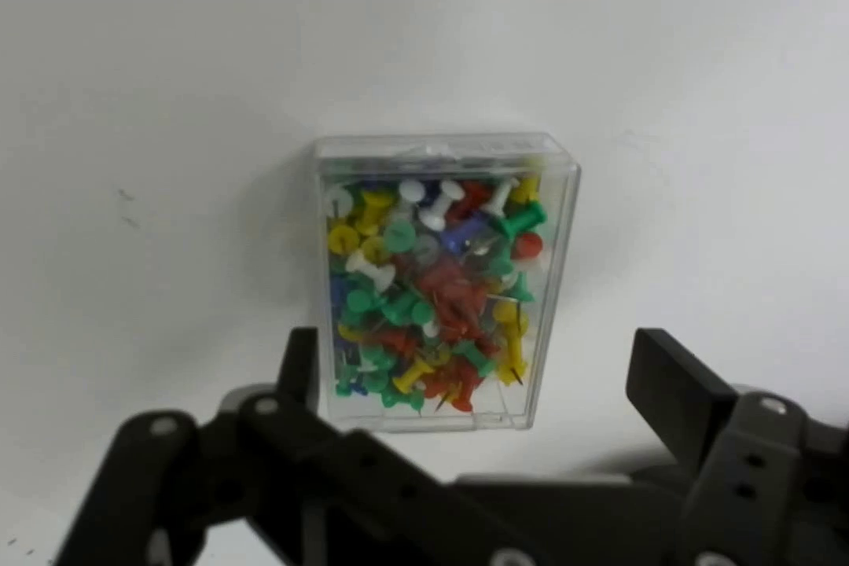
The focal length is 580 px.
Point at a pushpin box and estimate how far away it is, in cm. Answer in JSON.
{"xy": [444, 221], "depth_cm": 15.6}
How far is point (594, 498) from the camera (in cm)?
9.2
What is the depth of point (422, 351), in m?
0.176
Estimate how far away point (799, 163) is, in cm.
17.2
